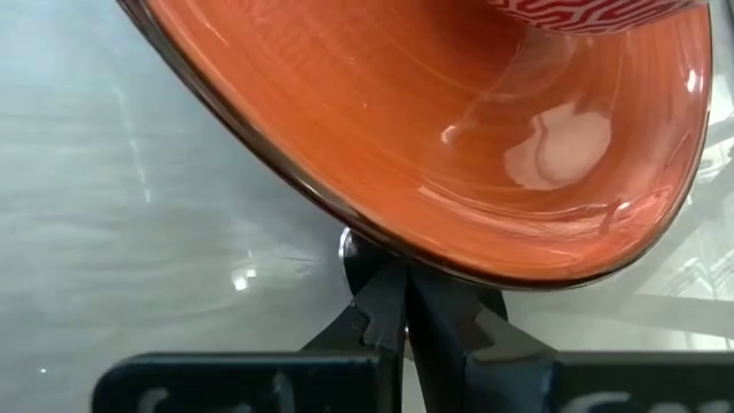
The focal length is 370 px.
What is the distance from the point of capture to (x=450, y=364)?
64 mm

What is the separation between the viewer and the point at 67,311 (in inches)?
3.06

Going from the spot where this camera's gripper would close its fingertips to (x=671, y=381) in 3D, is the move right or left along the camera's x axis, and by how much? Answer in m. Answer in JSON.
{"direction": "right", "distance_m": 0.019}

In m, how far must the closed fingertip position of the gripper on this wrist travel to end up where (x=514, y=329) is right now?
0.05

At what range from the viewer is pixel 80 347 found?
0.256ft

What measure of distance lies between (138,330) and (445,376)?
0.218ft

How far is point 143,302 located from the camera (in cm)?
8.2

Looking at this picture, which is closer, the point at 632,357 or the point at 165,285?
the point at 632,357

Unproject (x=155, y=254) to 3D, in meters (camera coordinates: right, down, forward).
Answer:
(-0.049, 0.010, 0.083)

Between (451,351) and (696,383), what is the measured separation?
0.03 meters

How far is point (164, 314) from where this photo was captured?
84mm

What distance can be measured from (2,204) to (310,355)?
80 millimetres

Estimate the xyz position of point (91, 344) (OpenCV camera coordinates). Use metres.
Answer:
(-0.060, 0.029, 0.079)

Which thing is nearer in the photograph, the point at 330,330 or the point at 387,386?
the point at 387,386

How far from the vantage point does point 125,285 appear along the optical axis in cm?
8.1

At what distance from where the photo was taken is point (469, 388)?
55 mm

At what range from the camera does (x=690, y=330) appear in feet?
0.63

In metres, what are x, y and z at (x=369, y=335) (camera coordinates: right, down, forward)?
(0.000, 0.021, 0.062)

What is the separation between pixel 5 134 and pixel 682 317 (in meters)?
0.27

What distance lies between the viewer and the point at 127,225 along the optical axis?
82 mm

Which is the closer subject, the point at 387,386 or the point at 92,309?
the point at 387,386

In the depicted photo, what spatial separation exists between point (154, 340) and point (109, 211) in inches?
1.18

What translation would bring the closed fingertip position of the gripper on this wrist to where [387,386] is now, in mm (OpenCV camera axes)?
(-8, -1, -71)
